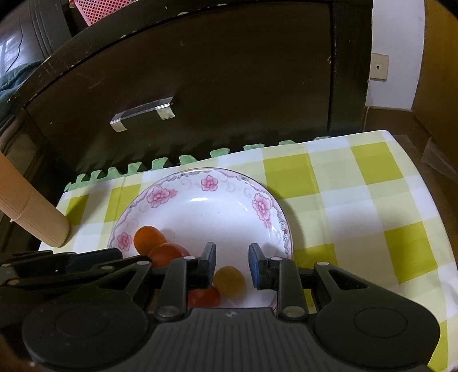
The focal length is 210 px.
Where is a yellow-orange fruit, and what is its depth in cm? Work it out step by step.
Location: (229, 281)
Opposite edges: (219, 292), (241, 272)
Size in the image = √((241 - 219)² + (292 - 272)²) = 30 px
True size ≈ 2.4 cm
Depth = focal length · true size / size in the image = 210 · 2.4 / 30 = 16.8 cm
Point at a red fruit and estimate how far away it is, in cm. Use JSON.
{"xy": [205, 298], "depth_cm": 15.6}
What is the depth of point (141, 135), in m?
0.272
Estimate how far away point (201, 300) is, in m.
0.155
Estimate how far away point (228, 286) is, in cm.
16.0
